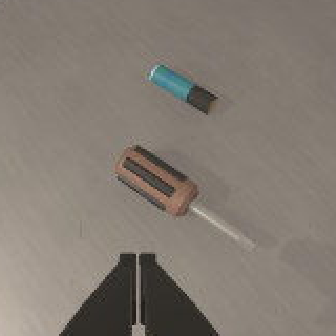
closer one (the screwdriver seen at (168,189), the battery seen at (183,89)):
screwdriver
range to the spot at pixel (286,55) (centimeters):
29.2
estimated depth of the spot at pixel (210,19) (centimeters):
30.6
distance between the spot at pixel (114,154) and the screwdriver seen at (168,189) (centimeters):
5.5
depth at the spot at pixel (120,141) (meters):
0.256
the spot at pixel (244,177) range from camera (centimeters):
24.8
